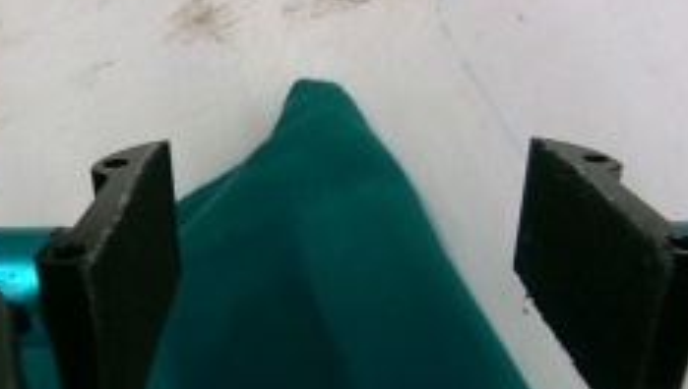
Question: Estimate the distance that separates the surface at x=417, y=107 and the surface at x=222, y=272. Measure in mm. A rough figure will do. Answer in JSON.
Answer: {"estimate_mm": 63}

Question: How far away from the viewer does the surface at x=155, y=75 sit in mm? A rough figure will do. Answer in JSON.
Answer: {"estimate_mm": 170}

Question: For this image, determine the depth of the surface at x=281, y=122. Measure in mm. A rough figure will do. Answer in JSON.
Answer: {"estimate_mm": 158}

